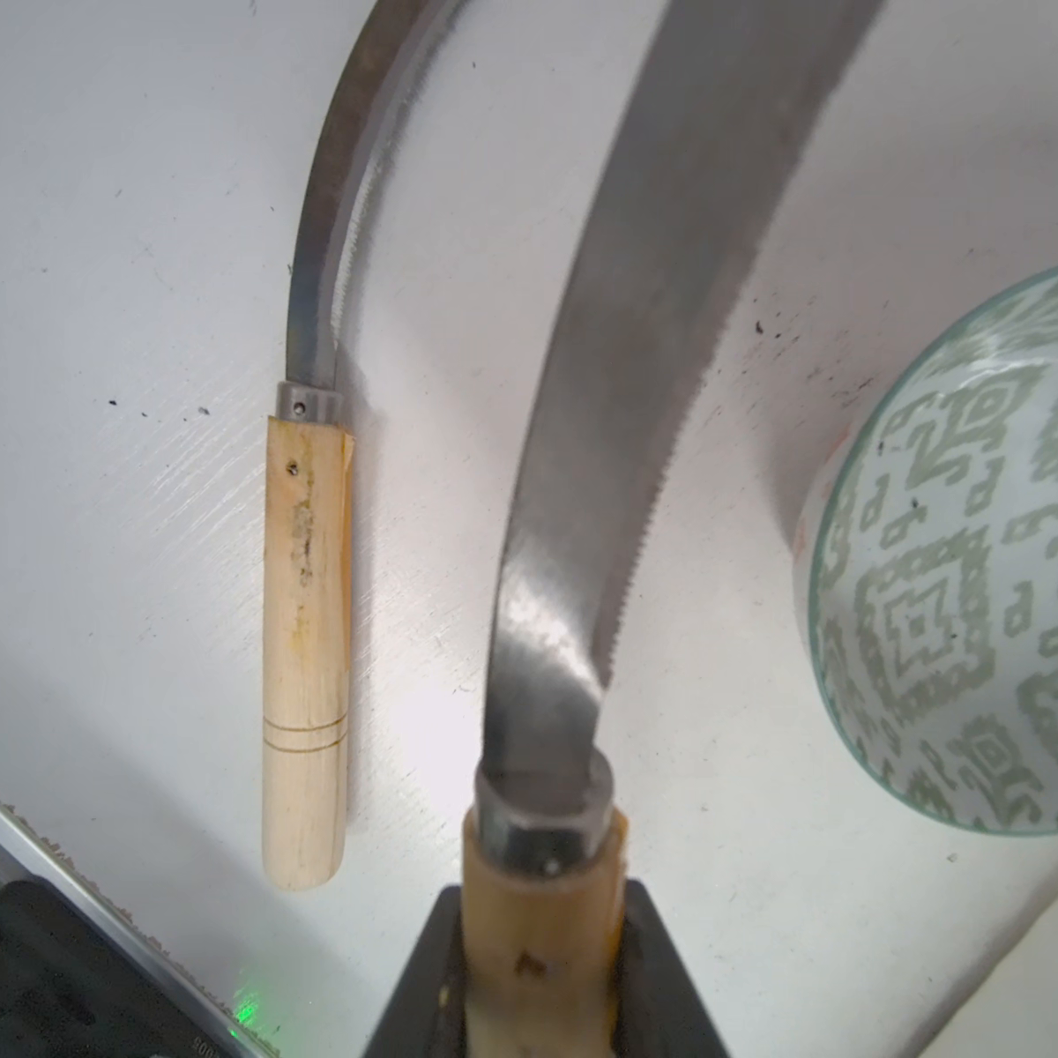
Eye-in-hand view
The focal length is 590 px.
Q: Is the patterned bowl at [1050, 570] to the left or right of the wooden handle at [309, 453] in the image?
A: right
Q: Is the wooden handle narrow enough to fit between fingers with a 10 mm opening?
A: nope
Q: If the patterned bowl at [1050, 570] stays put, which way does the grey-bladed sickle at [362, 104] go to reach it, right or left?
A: right
